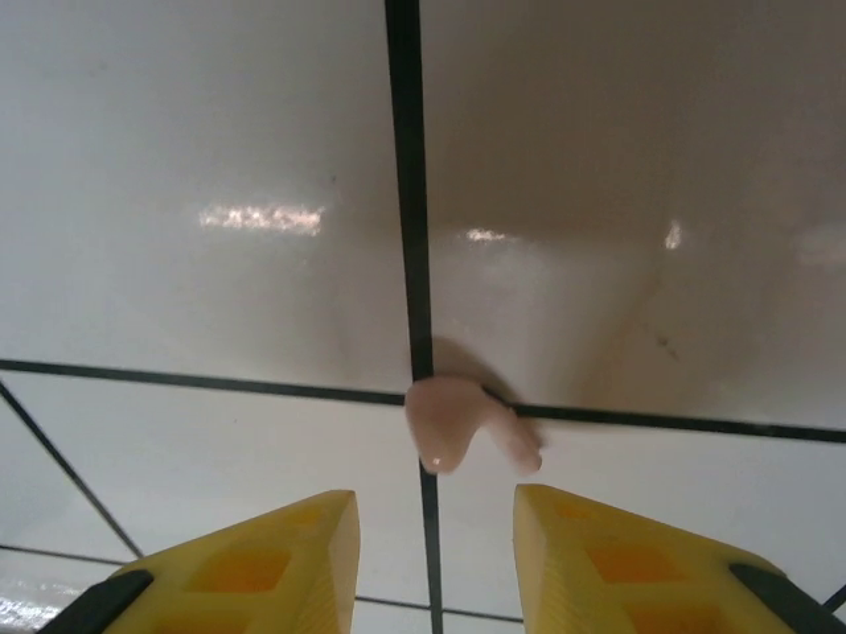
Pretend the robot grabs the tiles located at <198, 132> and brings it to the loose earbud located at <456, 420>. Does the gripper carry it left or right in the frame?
Right.
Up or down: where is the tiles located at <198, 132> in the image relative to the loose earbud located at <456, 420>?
Up.
